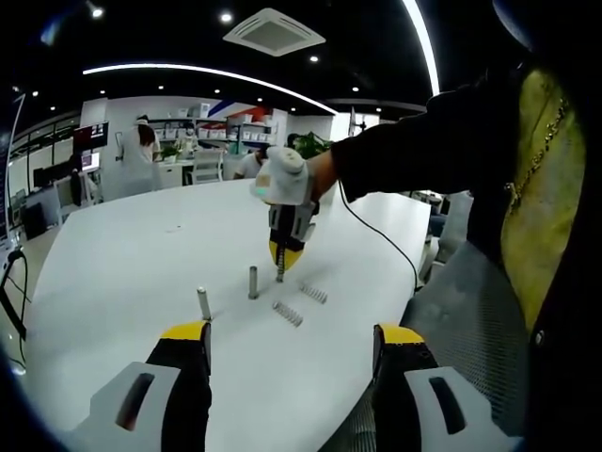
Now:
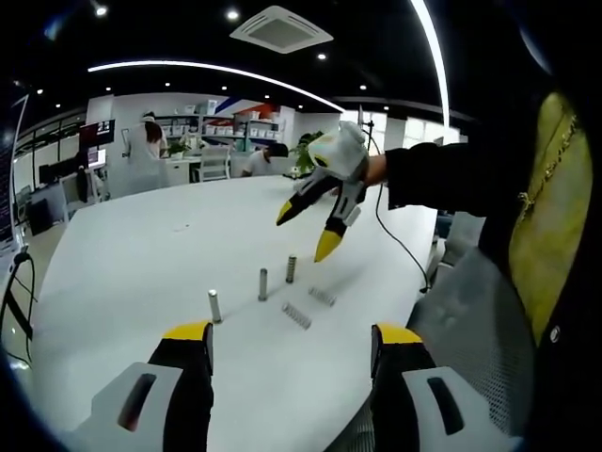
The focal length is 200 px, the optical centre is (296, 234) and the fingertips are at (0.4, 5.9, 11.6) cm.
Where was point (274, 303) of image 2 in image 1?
[264, 301]
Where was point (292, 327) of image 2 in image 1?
[284, 324]
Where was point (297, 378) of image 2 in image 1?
[290, 376]
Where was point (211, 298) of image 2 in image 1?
[200, 295]
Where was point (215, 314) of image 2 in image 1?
[205, 311]
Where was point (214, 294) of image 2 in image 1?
[203, 291]
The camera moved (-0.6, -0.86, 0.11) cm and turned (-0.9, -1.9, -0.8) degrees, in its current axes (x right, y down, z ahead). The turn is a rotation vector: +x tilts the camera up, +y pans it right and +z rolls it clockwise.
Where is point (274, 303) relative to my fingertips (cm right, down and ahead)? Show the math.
Same point in image 1: (264, 301)
Lens distortion: small
With the camera's turn undone = (264, 301) rotated by (0.9, 1.9, 0.8) degrees = (270, 297)
Shift in y = 297 - 303 = -6 px, too small to triangulate
Depth ~ 31.2 cm
Right of the camera ~ -3.7 cm
Down from the camera ~ 11.3 cm
From the fingertips = (right, down, depth) - fingertips = (-3.7, 11.3, 31.2) - (0.4, 5.9, 11.6) = (-4.1, 5.4, 19.6) cm
Is that point where the fingertips would close? no
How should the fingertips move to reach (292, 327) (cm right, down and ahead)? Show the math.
Same point in image 1: (284, 324)
Lens distortion: small
With the camera's turn undone = (284, 324) rotated by (0.9, 1.9, 0.8) degrees = (289, 320)
Shift in y = 320 - 327 = -7 px, too small to triangulate
Depth ~ 27.2 cm
Right of the camera ~ -0.6 cm
Down from the camera ~ 13.6 cm
From the fingertips = (right, down, depth) - fingertips = (-0.6, 13.6, 27.2) - (0.4, 5.9, 11.6) = (-1.0, 7.7, 15.6) cm
Is that point where the fingertips would close? no
